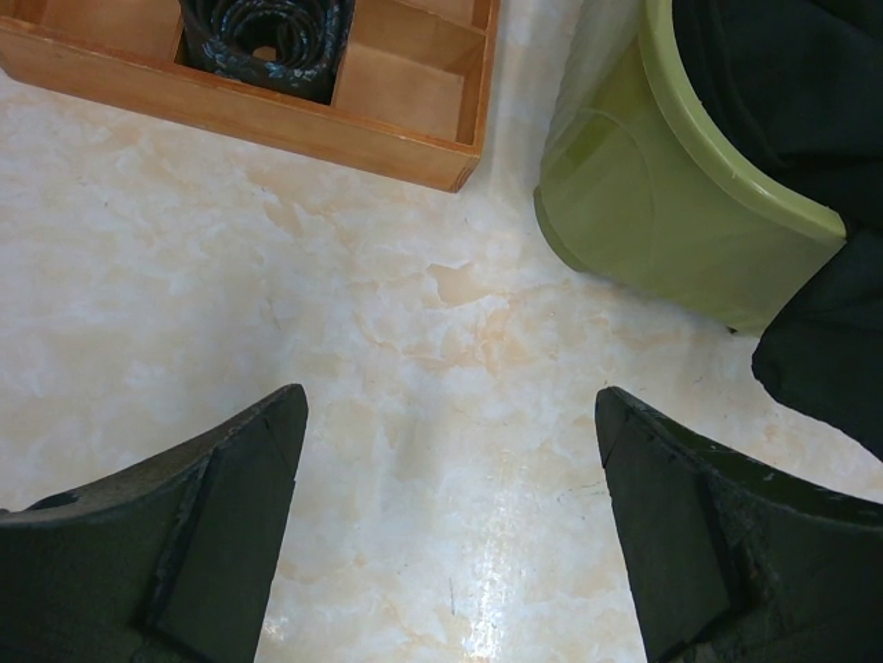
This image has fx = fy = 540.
Left or right: which lateral move takes the gripper away from the olive-green container at (651, 203)?
=> left
Would the gripper be described as being to the right of the wooden tray at (409, 144)?
=> yes
Suppose the gripper extends 97 millimetres forward. Do the fingertips end up short of the point level with the wooden tray at (409, 144)?
=> yes
